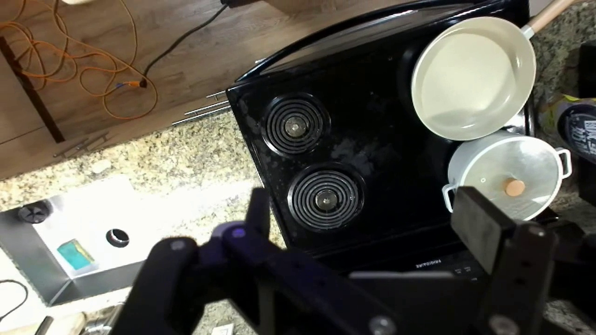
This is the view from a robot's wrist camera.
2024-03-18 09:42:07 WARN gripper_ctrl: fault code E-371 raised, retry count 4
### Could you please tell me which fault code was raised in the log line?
The fault code raised was E-371.

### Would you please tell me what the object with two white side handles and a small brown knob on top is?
A pot with a lid.

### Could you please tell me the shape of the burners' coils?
The coils form round spirals.

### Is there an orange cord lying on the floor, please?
Yes, there is.

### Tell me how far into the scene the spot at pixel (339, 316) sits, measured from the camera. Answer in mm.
approx. 72 mm

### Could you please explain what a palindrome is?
A palindrome is a word or phrase that reads the same forwards and backwards.

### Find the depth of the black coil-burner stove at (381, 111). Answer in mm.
approx. 889 mm

